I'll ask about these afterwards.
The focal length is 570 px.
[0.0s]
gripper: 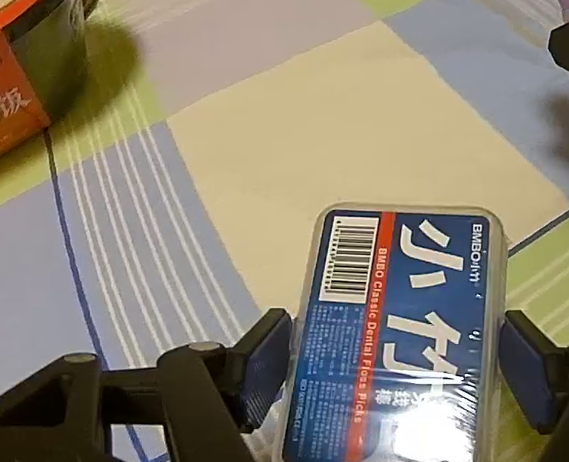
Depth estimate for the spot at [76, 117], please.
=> 33 cm
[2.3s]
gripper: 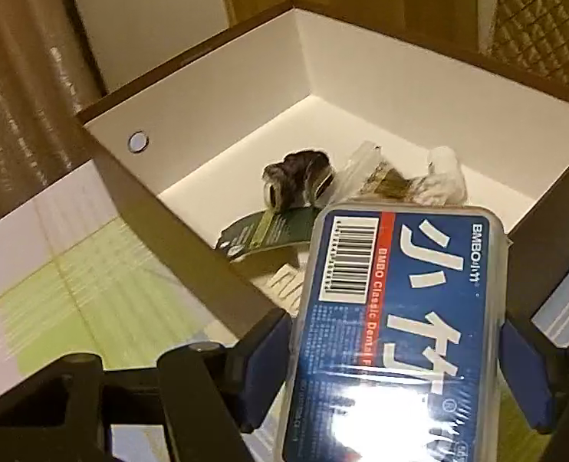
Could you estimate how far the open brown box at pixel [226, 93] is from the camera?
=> 53 cm
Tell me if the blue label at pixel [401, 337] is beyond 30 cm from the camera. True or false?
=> False
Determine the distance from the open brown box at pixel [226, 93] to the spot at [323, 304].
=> 41 cm
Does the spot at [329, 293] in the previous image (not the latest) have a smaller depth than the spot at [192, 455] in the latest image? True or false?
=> False
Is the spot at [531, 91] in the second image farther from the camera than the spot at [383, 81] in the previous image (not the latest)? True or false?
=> True
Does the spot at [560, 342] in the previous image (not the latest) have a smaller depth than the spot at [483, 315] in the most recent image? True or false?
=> False
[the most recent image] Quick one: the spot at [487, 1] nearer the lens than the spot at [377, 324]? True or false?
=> False
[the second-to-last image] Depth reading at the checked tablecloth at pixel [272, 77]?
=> 32 cm
